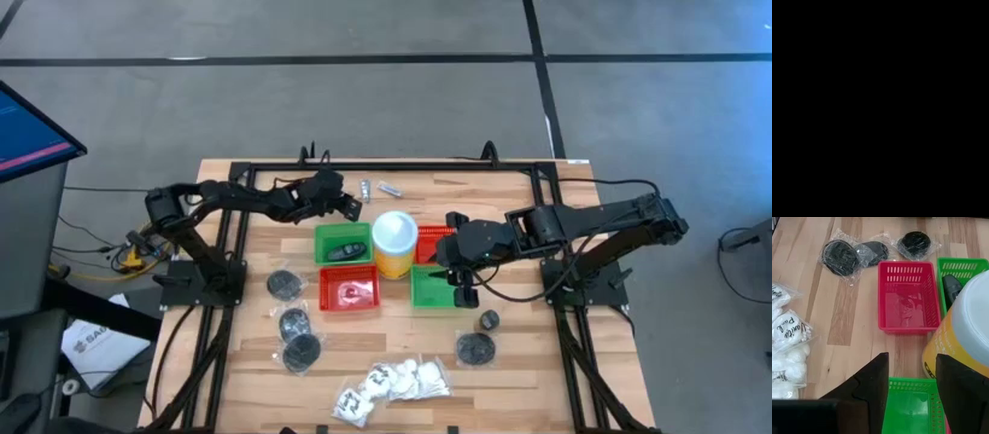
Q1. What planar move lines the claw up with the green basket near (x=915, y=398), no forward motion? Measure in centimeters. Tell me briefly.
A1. About 2.7 centimeters right and 19.0 centimeters down.

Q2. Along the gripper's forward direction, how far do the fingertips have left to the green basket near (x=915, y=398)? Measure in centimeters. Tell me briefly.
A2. Estimated 18.7 centimeters.

